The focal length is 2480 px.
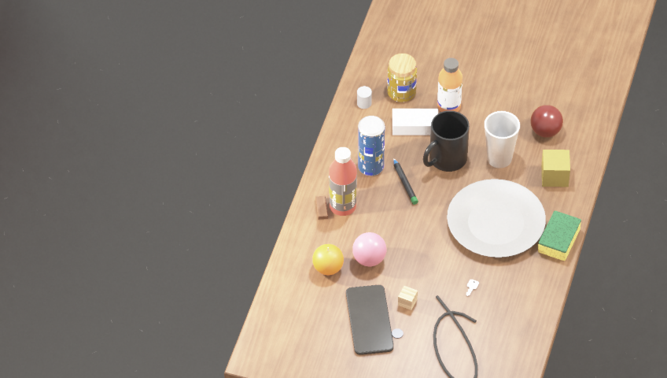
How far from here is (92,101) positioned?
6.38 m

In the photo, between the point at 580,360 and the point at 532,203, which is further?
the point at 580,360

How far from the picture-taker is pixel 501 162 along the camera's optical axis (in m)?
5.03

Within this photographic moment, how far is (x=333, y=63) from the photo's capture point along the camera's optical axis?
21.195 ft

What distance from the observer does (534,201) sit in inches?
195.58

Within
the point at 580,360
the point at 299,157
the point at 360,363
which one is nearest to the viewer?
the point at 360,363

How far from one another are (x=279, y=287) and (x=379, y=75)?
58.5 centimetres

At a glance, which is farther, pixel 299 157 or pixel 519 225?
pixel 299 157

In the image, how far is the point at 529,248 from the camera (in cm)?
491.7

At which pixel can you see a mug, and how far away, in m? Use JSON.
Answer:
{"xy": [447, 142], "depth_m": 4.965}

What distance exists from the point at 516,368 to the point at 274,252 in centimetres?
54.1

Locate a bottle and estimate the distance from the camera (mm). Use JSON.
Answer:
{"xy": [450, 86], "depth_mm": 5062}

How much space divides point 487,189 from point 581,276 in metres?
1.10

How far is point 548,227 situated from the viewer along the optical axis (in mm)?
4909

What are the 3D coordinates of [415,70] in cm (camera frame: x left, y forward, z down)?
(-16.9, 510.6, -24.3)

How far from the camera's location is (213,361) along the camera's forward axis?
5881mm

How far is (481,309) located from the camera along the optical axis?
15.829 ft

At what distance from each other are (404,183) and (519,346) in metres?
0.45

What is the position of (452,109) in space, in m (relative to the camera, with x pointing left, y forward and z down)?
(-0.246, 5.120, -0.165)
